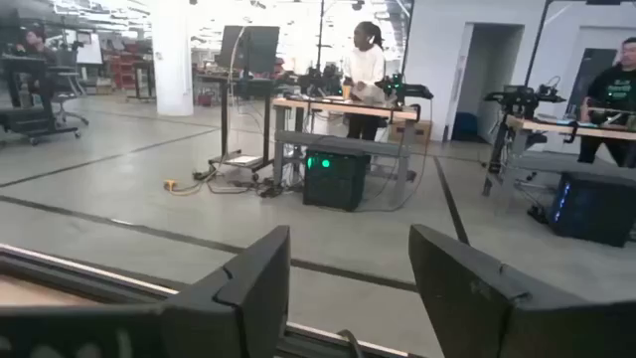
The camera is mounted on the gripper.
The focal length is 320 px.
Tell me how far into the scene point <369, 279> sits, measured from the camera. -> 1.78 meters
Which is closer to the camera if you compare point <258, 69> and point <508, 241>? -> point <508, 241>
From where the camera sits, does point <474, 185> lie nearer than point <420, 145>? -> yes
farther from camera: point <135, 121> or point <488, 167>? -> point <135, 121>
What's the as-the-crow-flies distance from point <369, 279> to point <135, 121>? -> 4.90 meters
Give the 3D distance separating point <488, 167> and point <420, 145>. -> 1.91 meters
